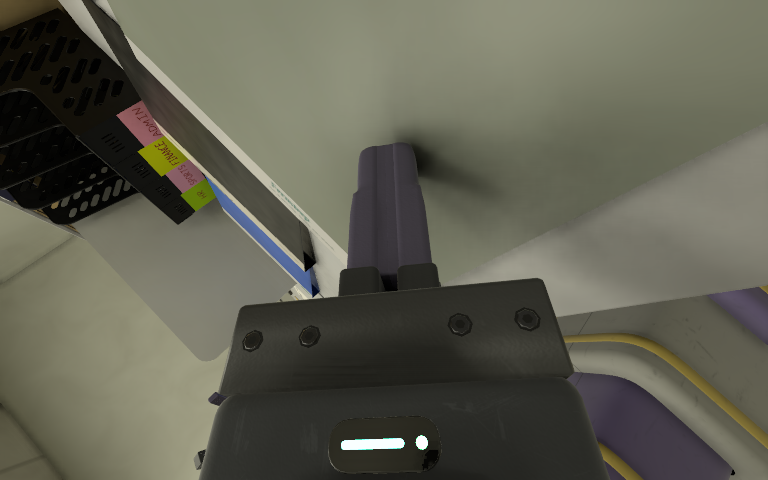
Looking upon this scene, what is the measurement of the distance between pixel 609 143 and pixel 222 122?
0.823 ft

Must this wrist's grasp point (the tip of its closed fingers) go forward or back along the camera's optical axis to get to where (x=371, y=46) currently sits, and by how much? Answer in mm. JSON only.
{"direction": "back", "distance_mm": 23}

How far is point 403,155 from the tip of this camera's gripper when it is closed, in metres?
0.014

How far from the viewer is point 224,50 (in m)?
0.170

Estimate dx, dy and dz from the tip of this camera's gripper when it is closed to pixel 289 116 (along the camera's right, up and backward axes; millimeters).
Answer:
(-51, 34, -43)

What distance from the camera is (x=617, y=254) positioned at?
0.104 meters

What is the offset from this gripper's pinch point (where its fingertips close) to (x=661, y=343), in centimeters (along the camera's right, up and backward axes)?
(28.3, -13.7, -20.9)

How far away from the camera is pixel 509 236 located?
0.118 metres

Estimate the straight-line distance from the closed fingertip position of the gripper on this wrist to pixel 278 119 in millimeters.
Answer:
88

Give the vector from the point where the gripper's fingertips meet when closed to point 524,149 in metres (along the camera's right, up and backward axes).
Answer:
(0.038, -0.005, 0.035)

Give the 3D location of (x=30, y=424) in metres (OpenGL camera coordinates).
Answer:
(-2.600, -1.357, -2.408)

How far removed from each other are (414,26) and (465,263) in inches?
3.78

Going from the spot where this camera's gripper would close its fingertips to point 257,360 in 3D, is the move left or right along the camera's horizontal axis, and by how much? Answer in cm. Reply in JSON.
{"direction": "left", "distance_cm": 2.8}

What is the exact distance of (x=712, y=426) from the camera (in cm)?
31.5

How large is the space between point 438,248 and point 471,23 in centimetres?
9.6

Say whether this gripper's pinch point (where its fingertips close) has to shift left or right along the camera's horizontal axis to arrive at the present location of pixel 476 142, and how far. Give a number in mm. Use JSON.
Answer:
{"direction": "right", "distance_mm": 27}

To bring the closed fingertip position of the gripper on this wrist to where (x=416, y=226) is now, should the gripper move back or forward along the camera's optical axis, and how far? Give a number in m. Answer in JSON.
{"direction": "back", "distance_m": 0.032}

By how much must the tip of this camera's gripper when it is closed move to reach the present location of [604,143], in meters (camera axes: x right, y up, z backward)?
(0.050, -0.008, 0.050)

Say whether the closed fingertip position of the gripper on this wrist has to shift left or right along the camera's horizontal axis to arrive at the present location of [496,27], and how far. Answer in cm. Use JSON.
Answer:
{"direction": "right", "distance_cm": 2.4}

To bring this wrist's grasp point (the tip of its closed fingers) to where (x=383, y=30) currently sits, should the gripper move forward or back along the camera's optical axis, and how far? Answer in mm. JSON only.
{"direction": "back", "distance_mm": 30}
